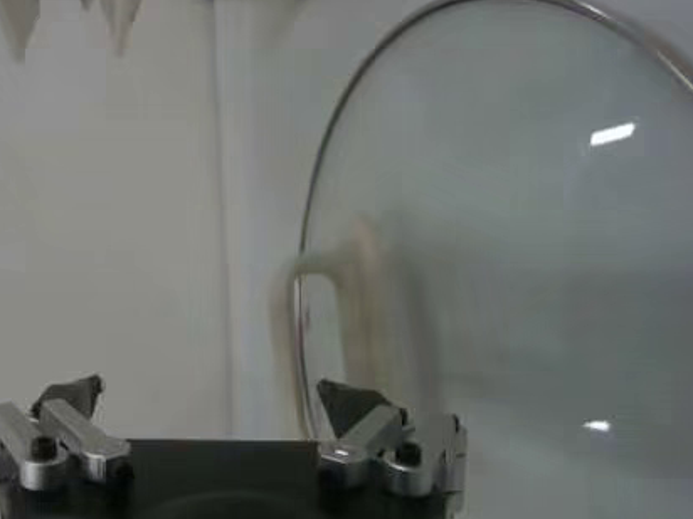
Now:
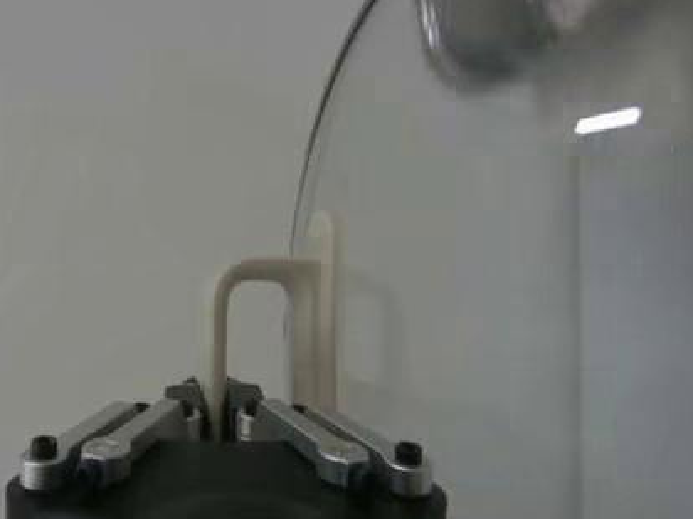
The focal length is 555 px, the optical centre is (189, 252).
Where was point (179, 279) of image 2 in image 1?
out of view
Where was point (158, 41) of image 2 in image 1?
out of view
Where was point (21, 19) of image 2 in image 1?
out of view
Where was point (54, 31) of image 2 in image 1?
out of view
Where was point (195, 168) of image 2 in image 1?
out of view
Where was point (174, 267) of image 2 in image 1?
out of view
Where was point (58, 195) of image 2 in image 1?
out of view
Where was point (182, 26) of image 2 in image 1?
out of view
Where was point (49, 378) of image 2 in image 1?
out of view
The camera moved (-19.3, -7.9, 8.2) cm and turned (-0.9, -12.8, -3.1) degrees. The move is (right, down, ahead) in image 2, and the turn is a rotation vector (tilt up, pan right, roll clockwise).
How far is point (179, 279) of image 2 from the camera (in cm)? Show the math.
Same point in image 1: out of view, so can't triangulate
Depth by eye ~ 55.5 cm
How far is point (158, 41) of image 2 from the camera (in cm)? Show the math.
Same point in image 1: out of view, so can't triangulate
Depth by eye ~ 57.6 cm
